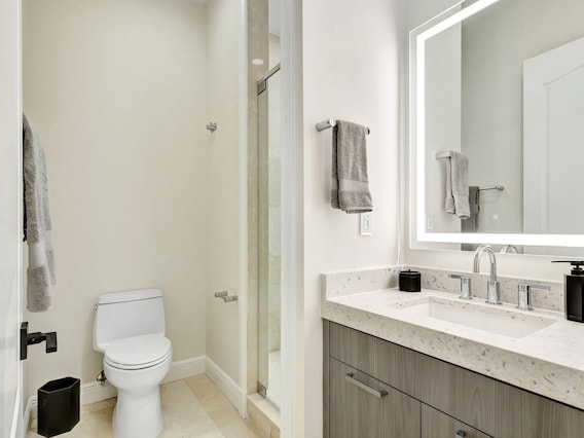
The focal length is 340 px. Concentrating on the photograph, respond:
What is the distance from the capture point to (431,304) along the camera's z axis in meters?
1.51

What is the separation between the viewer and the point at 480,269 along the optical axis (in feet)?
4.87

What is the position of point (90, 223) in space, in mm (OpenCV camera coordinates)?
(-1284, 30, 2162)

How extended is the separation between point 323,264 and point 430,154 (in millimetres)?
804

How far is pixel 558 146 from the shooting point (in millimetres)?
1298

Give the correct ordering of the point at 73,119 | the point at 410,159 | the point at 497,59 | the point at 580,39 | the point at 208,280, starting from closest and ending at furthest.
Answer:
the point at 580,39 < the point at 497,59 < the point at 410,159 < the point at 73,119 < the point at 208,280

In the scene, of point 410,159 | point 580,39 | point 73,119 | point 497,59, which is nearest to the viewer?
point 580,39

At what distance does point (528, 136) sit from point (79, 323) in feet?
8.46

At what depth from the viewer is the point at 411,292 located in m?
1.58

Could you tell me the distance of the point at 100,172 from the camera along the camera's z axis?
2.20m

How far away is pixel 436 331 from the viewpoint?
1039mm

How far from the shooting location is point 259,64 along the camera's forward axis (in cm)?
203

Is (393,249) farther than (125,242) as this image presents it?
No

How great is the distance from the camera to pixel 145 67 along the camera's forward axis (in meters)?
2.36

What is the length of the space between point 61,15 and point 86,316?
6.10 ft

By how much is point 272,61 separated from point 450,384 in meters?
1.83

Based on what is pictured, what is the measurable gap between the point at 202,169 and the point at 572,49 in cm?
216

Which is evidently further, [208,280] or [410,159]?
[208,280]

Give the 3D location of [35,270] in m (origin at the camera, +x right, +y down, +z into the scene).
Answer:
(-0.84, 0.17, 1.10)

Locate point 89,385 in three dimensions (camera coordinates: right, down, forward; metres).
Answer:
(-1.27, 1.04, 2.12)

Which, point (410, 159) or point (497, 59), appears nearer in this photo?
point (497, 59)

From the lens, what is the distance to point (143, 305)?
224 cm

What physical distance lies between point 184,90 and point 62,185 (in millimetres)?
1054
